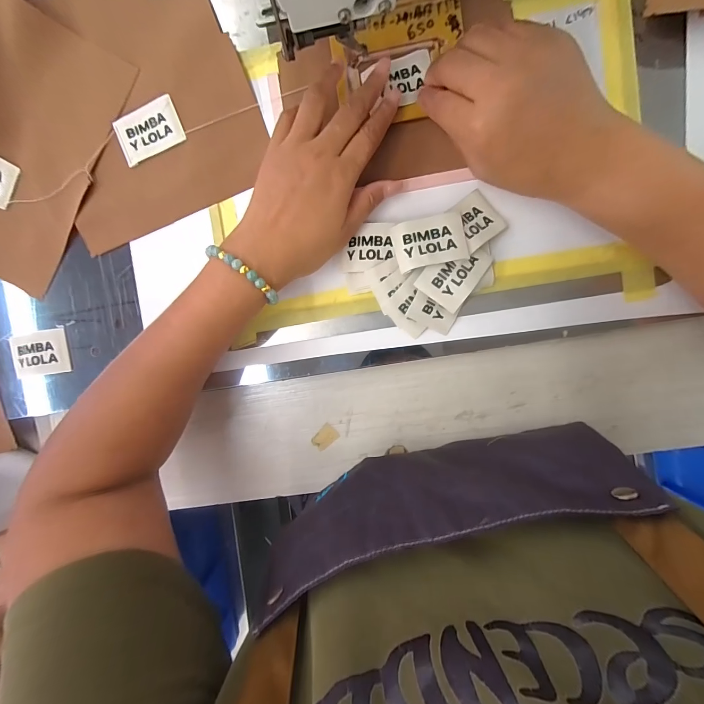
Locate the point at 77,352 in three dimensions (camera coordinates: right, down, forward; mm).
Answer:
(-255, 0, 318)

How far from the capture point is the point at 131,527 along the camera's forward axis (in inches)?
9.66

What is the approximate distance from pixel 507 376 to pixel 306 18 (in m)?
0.30

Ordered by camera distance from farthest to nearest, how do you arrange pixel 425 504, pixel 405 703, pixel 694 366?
pixel 694 366 → pixel 425 504 → pixel 405 703

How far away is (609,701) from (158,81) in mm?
490

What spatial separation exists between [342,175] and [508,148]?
11.2 cm

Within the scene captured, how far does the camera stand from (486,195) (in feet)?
0.94

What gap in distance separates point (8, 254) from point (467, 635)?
0.47 metres

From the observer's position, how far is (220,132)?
29.5 cm

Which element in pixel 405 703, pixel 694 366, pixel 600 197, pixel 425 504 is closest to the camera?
pixel 405 703

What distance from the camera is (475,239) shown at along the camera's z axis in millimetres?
272

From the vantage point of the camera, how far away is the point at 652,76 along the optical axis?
0.874 feet

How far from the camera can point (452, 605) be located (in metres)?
0.18

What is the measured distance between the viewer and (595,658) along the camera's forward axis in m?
0.15

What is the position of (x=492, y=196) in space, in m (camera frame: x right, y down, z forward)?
(0.118, -0.131, 0.287)

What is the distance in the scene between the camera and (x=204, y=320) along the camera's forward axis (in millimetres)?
240

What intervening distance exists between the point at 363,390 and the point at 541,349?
0.16m

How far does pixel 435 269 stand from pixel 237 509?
0.57 metres

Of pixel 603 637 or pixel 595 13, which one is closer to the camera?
pixel 603 637

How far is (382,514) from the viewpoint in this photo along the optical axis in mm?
209

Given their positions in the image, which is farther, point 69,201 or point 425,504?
point 69,201

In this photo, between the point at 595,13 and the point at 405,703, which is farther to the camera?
the point at 595,13

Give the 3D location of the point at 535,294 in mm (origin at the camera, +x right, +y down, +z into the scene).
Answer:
(154, -48, 287)
